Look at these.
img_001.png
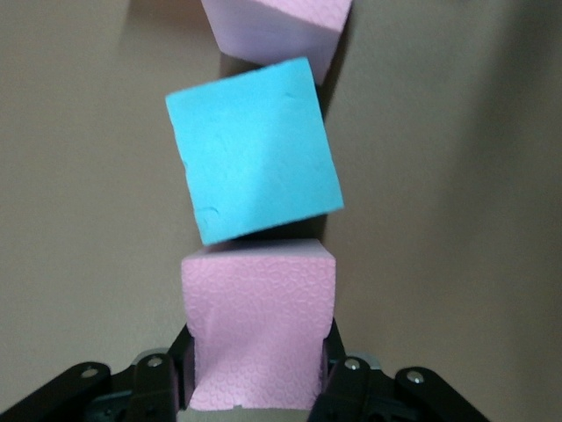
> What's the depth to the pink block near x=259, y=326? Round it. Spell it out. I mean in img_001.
thirteen centimetres
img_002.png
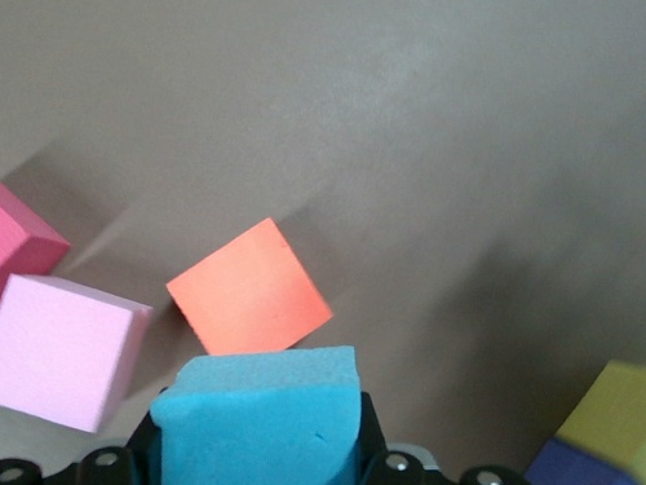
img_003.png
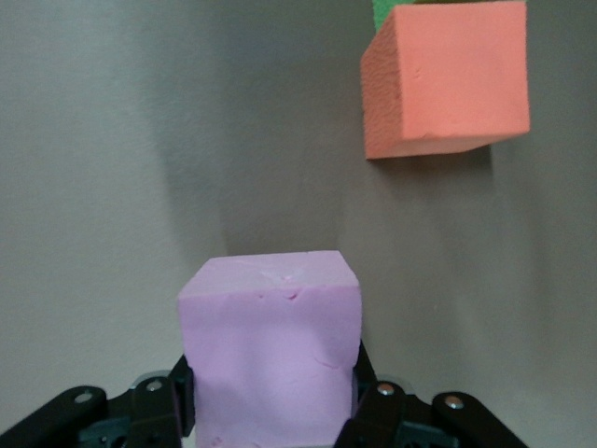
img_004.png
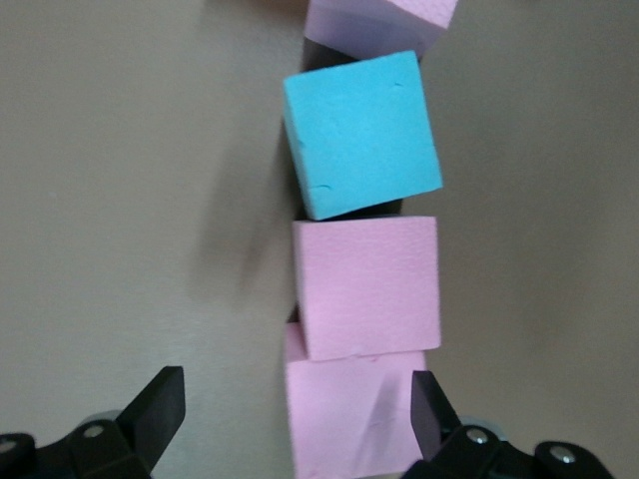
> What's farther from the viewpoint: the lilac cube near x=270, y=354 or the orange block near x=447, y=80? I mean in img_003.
the orange block
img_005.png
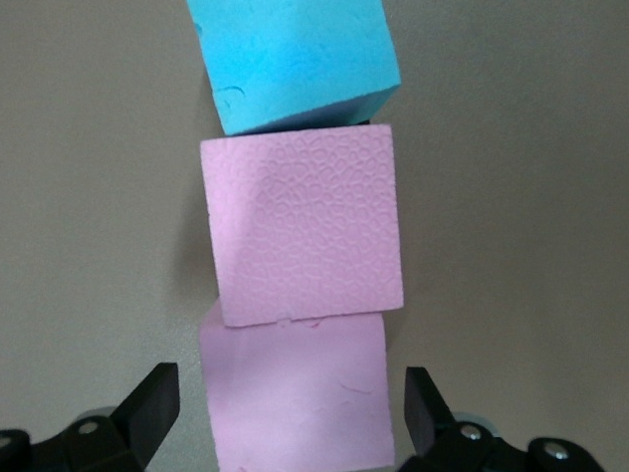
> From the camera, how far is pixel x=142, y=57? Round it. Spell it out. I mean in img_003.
twenty centimetres
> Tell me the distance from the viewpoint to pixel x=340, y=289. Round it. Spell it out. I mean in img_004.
seventeen centimetres
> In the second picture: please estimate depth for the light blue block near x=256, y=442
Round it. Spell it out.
twelve centimetres
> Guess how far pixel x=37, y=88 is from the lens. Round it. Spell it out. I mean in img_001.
nineteen centimetres
